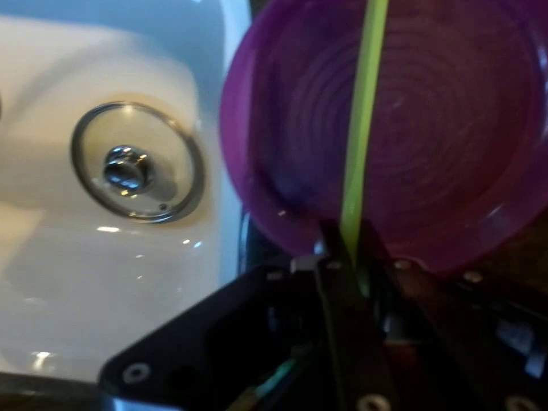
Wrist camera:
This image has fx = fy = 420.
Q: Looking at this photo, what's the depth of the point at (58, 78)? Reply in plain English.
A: It's 18.2 inches away.
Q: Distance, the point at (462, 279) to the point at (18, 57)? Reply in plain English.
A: Roughly 19.8 inches.
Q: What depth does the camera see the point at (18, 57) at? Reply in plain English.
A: Looks like 17.8 inches.
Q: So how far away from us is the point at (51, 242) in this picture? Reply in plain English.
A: I'd estimate 21.6 inches.
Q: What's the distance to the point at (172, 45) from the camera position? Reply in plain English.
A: It's about 17.1 inches away.
